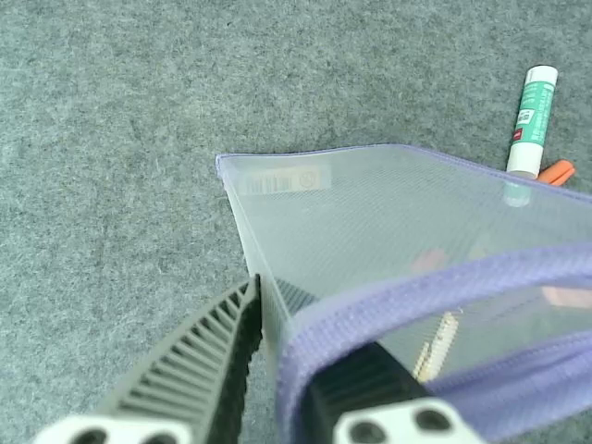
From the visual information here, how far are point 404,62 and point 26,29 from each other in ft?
0.87

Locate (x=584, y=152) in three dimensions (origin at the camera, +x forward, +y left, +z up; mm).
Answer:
(314, -217, 52)

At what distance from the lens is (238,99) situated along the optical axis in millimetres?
291

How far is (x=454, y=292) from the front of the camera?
88mm

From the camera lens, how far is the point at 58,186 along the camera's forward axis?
0.887 feet

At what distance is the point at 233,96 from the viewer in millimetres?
291

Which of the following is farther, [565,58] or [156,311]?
[565,58]

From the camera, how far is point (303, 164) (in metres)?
0.27

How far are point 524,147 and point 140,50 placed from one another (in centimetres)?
27.3

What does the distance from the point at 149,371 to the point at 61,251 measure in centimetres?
21.0

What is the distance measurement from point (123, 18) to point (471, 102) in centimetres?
25.5

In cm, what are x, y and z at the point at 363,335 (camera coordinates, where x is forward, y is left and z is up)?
(8.9, -1.5, -2.4)

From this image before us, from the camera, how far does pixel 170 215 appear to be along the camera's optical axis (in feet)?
0.90

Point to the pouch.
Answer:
[388,222]

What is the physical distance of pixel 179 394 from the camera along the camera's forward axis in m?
0.09

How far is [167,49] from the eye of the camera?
11.44 inches

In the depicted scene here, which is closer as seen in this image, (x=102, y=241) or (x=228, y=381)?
(x=228, y=381)

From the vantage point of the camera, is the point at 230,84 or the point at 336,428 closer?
the point at 336,428
